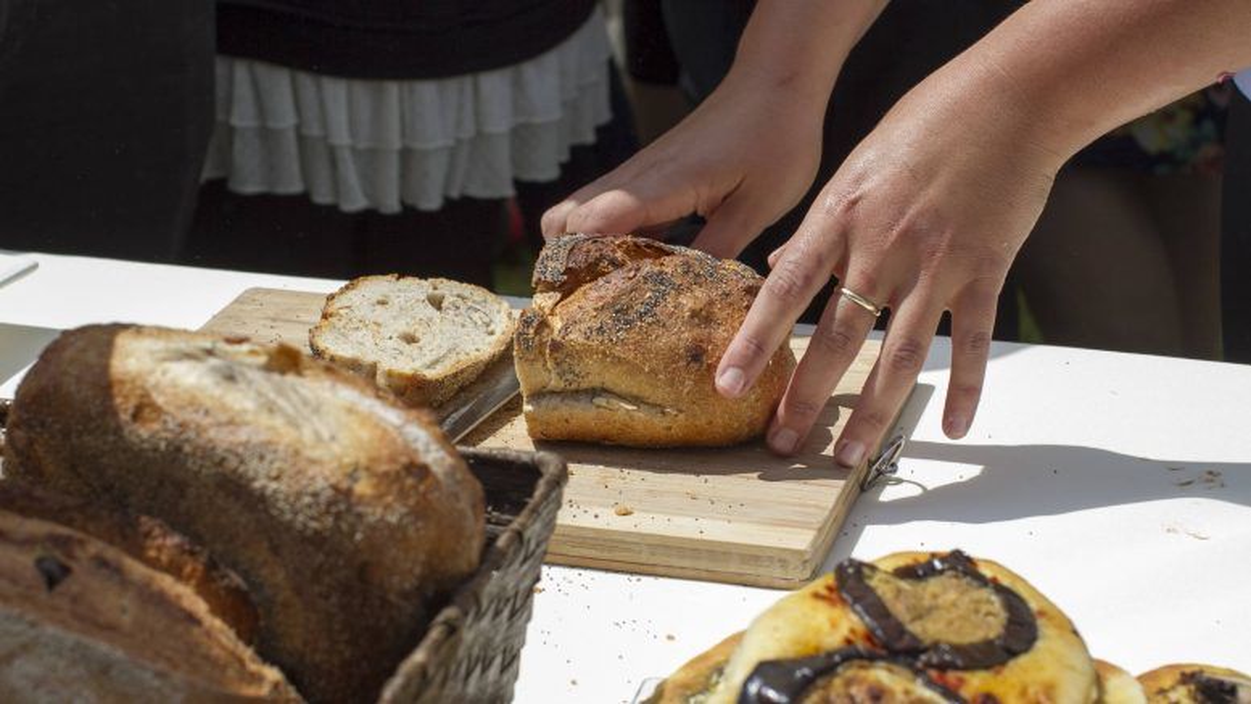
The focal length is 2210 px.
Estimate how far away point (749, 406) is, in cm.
104.0
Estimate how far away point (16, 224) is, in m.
1.507
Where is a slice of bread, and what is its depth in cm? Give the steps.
Pixel: (414, 334)
Opposite edges: (313, 329), (511, 339)
Apparent size = √((511 − 313)² + (339 − 329)²) = 198 px
Actual size ≈ 10.1 cm
Depth = focal length × actual size / apparent size = 2210 × 10.1 / 198 = 112.7 cm
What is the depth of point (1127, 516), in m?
0.979
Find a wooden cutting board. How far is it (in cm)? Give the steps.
Pixel: (657, 487)
Opposite edges: (203, 327), (831, 535)
Apparent size = √((831 − 203)² + (535 − 327)²) = 662 px
Actual size ≈ 29.3 cm
Depth = focal length × actual size / apparent size = 2210 × 29.3 / 662 = 97.8 cm
